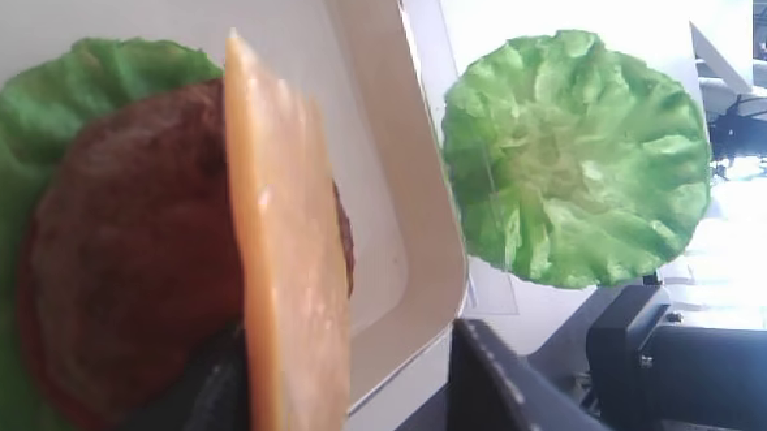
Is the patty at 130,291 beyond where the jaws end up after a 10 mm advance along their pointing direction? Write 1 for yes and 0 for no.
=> 1
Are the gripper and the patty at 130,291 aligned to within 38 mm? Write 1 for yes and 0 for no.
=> 0
